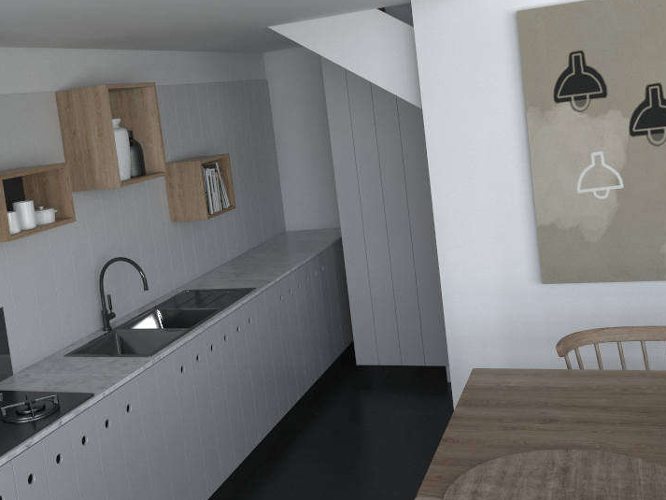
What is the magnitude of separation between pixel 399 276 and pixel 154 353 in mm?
2204

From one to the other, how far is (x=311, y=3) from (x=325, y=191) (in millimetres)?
2974

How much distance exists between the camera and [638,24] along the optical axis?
11.5 ft

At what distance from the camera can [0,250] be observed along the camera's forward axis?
340 centimetres

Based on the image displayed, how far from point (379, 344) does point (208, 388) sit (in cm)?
182

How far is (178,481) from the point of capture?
3.64 metres

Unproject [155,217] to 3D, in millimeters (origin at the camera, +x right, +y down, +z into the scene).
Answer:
(-1007, -183, 4618)

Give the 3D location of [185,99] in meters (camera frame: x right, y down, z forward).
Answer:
(-0.92, -0.93, 5.01)

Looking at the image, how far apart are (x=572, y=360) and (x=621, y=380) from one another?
121 cm

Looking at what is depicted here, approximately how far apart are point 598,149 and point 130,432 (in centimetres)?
229

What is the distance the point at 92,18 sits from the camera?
2923mm

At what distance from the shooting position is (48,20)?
2809 mm

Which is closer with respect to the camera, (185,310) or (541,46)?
(541,46)

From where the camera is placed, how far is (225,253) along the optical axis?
17.9 ft

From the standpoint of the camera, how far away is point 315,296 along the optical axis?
5.40 metres

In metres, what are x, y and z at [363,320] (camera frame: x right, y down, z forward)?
(0.20, 0.46, 5.52)

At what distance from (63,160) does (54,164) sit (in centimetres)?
46

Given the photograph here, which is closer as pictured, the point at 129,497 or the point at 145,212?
the point at 129,497

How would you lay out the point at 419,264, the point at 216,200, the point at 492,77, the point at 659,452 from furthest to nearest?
the point at 419,264
the point at 216,200
the point at 492,77
the point at 659,452

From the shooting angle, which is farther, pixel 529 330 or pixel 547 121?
pixel 529 330

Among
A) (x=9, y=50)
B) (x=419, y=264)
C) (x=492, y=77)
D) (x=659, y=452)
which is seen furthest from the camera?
(x=419, y=264)

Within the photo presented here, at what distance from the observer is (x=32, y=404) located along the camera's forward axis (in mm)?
2957

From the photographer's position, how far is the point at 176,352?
3661 mm
